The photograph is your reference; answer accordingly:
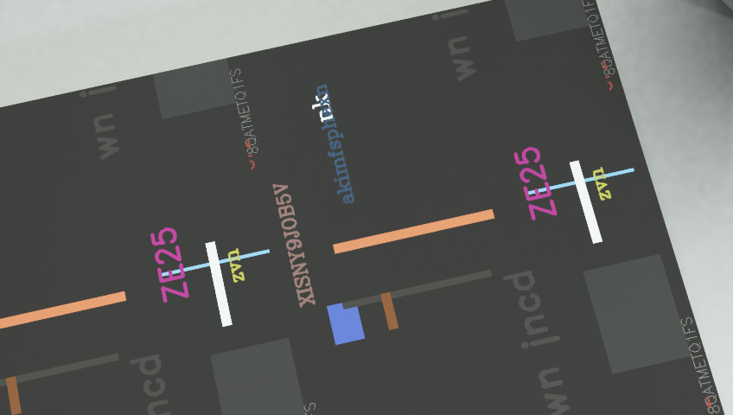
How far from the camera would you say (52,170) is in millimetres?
515

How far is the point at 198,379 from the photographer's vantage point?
1.609ft

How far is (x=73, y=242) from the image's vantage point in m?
0.51

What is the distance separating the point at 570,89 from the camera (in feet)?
1.70

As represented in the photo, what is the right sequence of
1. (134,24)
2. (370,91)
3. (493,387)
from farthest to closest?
(134,24) → (370,91) → (493,387)

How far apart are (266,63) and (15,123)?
65 millimetres

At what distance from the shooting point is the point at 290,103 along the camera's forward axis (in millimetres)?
520

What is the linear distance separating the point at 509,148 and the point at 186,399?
0.331ft

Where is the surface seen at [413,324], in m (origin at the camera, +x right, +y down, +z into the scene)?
(0.011, 0.028, 0.494)

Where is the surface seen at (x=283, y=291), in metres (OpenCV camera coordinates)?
(-0.020, 0.020, 0.499)

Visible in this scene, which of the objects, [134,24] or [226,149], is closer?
[226,149]

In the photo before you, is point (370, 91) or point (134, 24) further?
point (134, 24)

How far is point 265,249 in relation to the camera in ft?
1.65

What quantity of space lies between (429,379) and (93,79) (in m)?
0.13

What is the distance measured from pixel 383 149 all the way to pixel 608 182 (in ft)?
0.18

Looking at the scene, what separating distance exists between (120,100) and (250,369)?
0.263 feet

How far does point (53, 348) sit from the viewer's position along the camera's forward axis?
0.49 meters

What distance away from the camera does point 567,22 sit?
525 millimetres

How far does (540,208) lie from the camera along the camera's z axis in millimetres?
505

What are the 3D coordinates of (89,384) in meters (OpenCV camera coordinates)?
(-0.066, 0.042, 0.491)

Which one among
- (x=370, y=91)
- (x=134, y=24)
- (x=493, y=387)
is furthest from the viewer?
(x=134, y=24)
